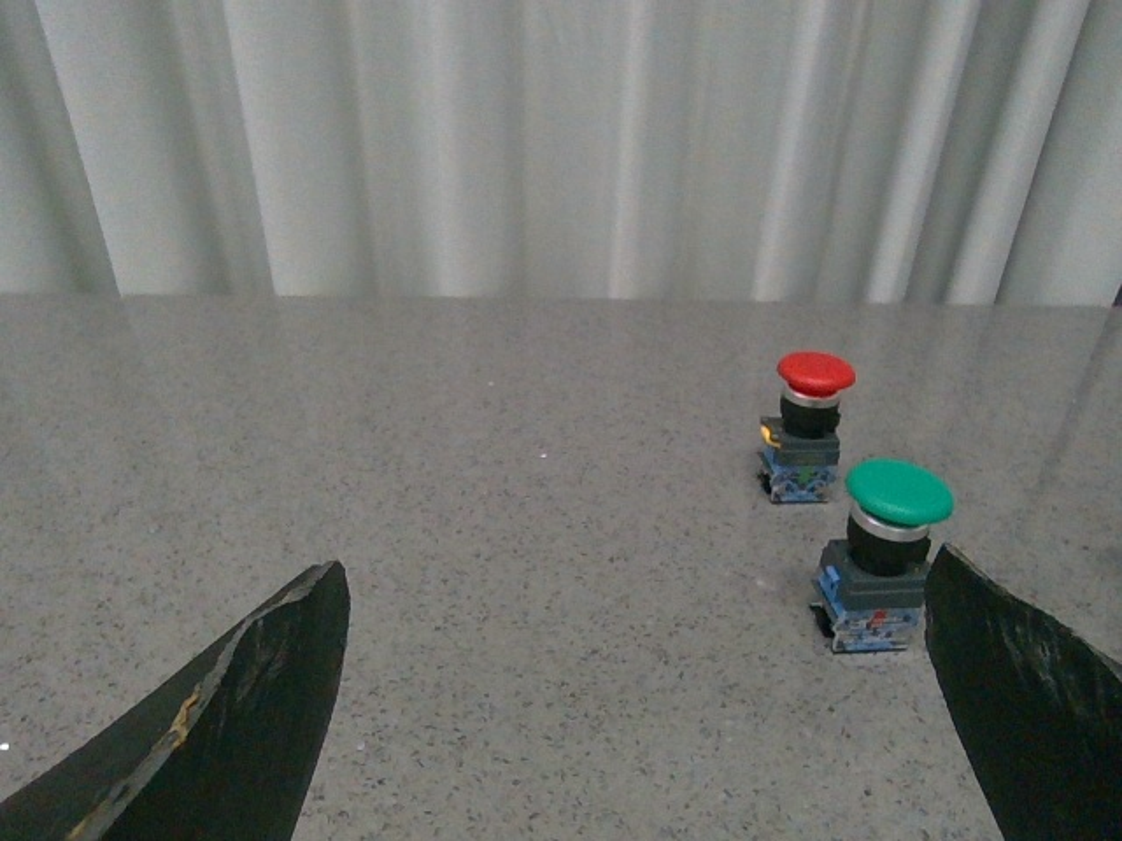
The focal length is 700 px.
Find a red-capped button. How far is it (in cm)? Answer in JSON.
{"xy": [816, 375], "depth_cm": 35.1}
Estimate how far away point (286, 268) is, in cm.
66.5
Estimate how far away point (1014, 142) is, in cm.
59.9
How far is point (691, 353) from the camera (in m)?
0.570
